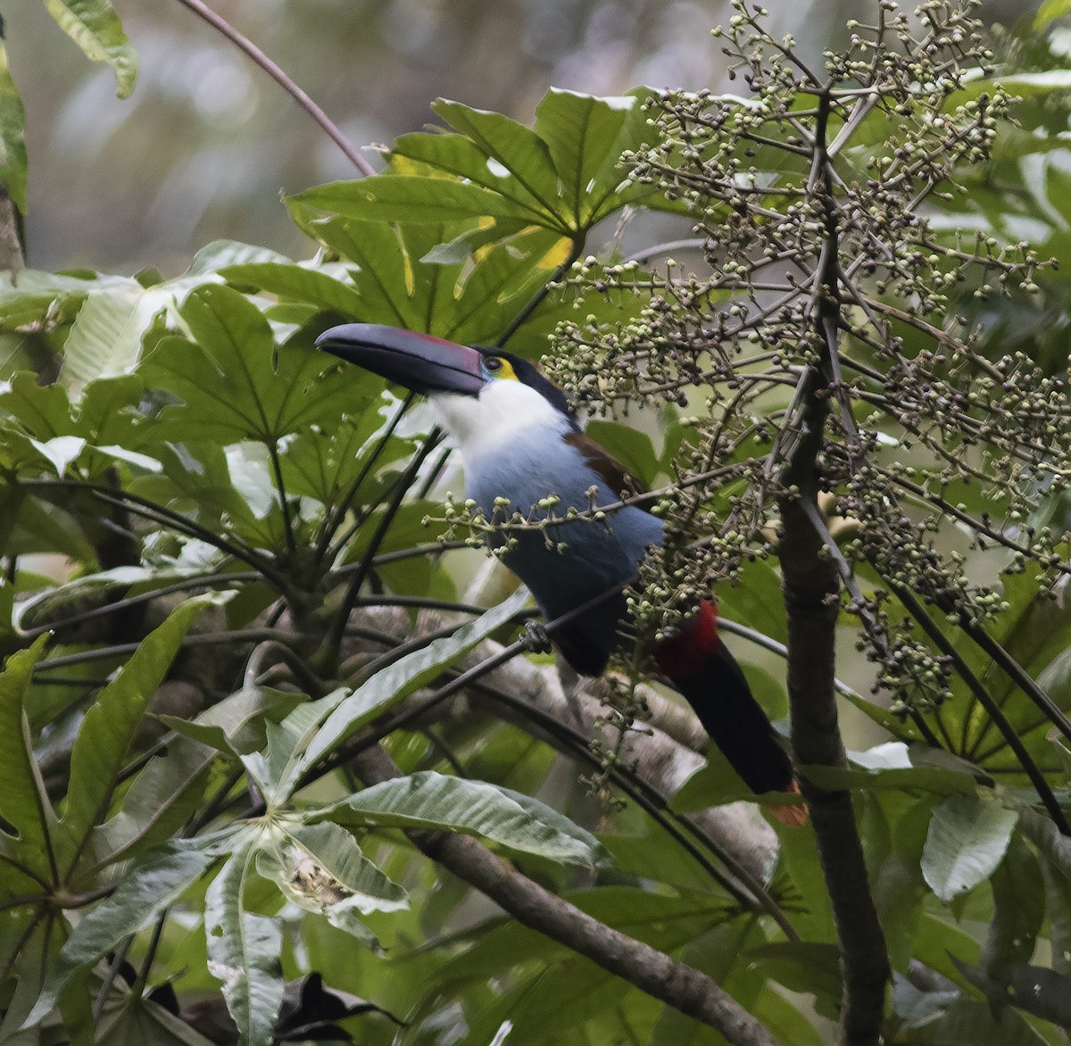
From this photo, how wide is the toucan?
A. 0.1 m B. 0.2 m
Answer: A
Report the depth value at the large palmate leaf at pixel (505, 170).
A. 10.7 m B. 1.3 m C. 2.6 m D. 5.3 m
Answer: B
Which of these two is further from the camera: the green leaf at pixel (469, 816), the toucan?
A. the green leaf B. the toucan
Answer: B
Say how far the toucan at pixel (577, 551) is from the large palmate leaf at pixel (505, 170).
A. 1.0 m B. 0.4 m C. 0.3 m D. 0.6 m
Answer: C
